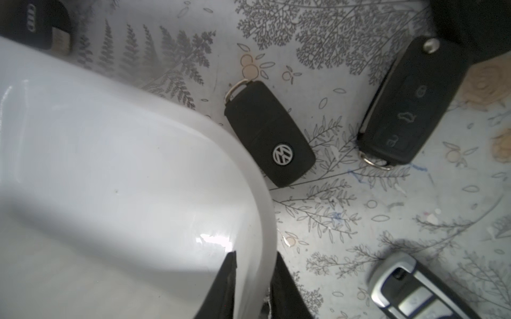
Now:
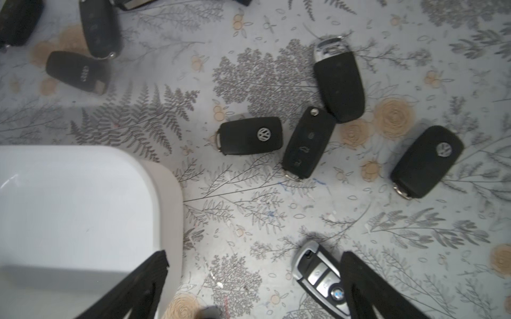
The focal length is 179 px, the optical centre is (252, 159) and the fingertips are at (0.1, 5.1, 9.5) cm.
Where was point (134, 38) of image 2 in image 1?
out of view
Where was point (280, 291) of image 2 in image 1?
[349, 313]
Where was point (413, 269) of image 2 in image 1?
out of view
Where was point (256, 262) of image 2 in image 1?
[316, 279]
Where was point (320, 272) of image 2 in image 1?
[420, 300]
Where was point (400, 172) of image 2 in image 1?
out of view
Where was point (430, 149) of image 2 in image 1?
out of view
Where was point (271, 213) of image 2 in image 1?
[337, 216]
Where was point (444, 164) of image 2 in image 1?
out of view
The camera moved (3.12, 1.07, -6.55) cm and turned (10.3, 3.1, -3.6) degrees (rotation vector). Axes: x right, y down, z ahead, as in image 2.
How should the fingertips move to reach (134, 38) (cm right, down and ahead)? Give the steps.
Match in image 1: out of view, so can't triangulate
Depth by eye: about 20.8 cm
Right of the camera: about -13.8 cm
Down from the camera: about -13.1 cm
Offset = (right, down, depth) - fingertips = (-13.8, -13.1, 20.8) - (0.1, 5.1, 9.5) = (-13.9, -18.2, 11.3) cm
Between the fingers? no
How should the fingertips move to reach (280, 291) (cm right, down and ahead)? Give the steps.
Match in image 1: (349, 313)
Lens distortion: small
With the camera's turn undone = (349, 313) rotated by (-10.3, -3.1, 3.6) degrees = (342, 381)
Shift in y = 381 - 291 = 90 px
Pixels from centre = 381 - 159 = 222 px
Depth = (focal length * move down - pixels from centre * move ahead) / shift = (179 * 1.07 - 222 * (-6.55)) / 90 = (191.53 - (-1454.1)) / 90 = 1645.63 / 90 = 18.3 cm
Right of the camera: about 2.8 cm
Down from the camera: about 12.6 cm
Offset = (right, down, depth) - fingertips = (2.8, 12.6, 18.3) - (0.1, 5.1, 9.5) = (2.7, 7.5, 8.8) cm
Between the fingers? no
